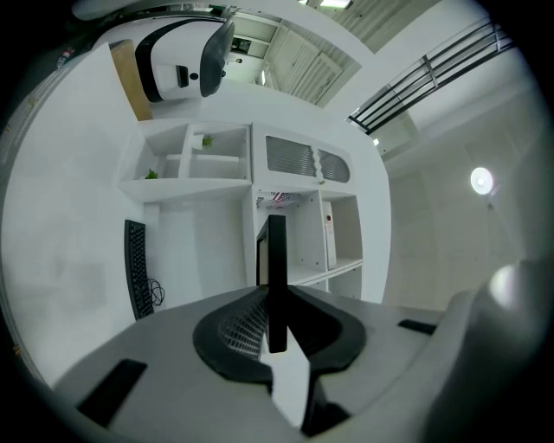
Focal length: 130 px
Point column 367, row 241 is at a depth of 1.216 m.
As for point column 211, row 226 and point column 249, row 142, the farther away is point column 211, row 226.
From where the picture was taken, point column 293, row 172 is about 0.550 m away.
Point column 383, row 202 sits 1.580 m from the camera.
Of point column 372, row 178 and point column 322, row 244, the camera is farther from point column 372, row 178.
